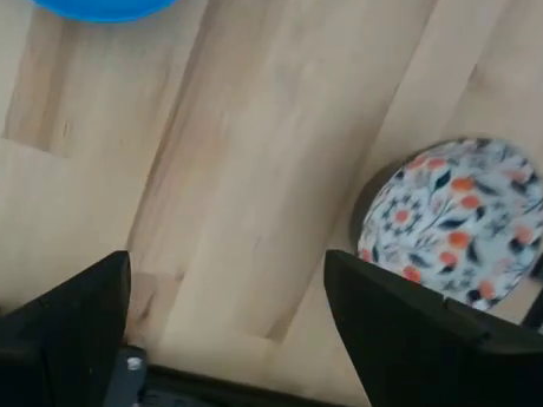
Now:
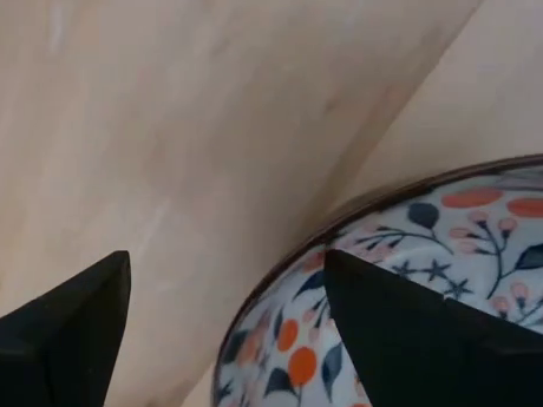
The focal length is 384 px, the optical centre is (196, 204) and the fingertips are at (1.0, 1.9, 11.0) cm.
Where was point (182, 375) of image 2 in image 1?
[295, 292]
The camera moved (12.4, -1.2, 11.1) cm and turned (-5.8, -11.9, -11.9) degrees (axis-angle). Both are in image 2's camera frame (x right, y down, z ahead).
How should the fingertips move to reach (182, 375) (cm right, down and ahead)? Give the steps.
Match in image 1: (295, 292)
Lens distortion: small
Corrected for the turn = (295, 292) rotated by (5.8, 11.9, 11.9) degrees = (364, 285)
Parallax in x = 364 - 182 = 182 px
Pixels from centre = 364 - 196 = 168 px
Depth = (focal length · move right - pixels from centre · move ahead) / parallax = (384 · 12.4 - 168 · 11.1) / 182 = (4761.6 - 1864.8) / 182 = 2896.8 / 182 = 15.9 cm
Right of the camera = (x - centre x) · depth / focal length = (182 - 196) · 15.9 / 384 = -0.6 cm
Down from the camera = (y - centre y) · depth / focal length = (375 - 204) · 15.9 / 384 = 7.1 cm
From the fingertips = (right, down, depth) - fingertips = (-0.6, 7.1, 15.9) - (1.0, 1.9, 11.0) = (-1.6, 5.2, 4.9) cm
Is that point where the fingertips would close? no
